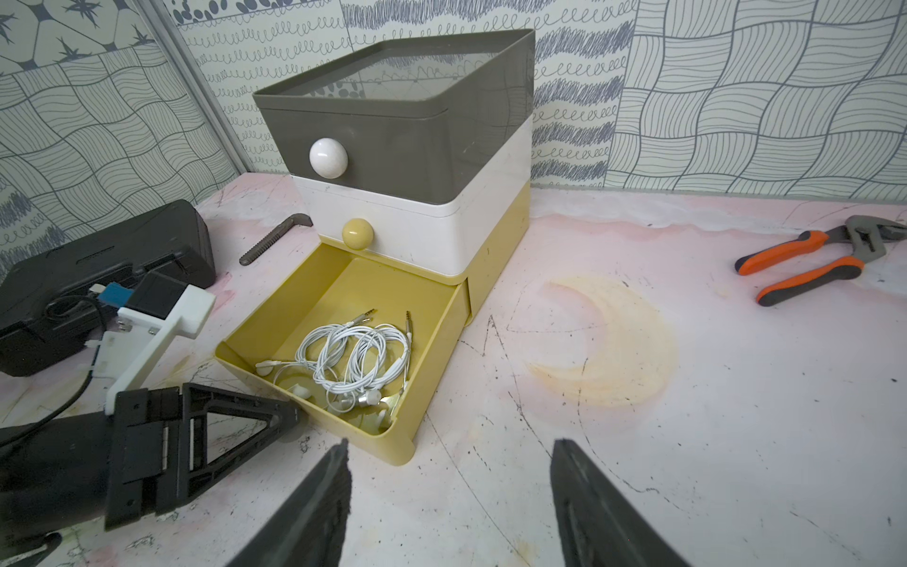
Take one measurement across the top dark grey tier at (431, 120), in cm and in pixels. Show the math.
Physical size: about 25.2 cm
Edges: (271, 132), (530, 113)
Size in pixels = sqrt((530 - 271)^2 + (132 - 113)^2) = 260 px
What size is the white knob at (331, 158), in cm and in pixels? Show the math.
Physical size: about 2.8 cm
Edges: (309, 158), (347, 158)
Size in pixels = 347 - 309 = 38 px
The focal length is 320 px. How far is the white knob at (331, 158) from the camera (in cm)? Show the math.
Distance from the camera = focal length * physical size / size in pixels = 320 * 2.8 / 38 = 23.6 cm
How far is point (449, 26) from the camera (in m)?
0.454
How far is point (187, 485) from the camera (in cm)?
18.8
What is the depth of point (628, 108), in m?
0.444
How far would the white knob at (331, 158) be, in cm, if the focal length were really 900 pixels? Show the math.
Distance from the camera = focal length * physical size / size in pixels = 900 * 2.8 / 38 = 66.3 cm
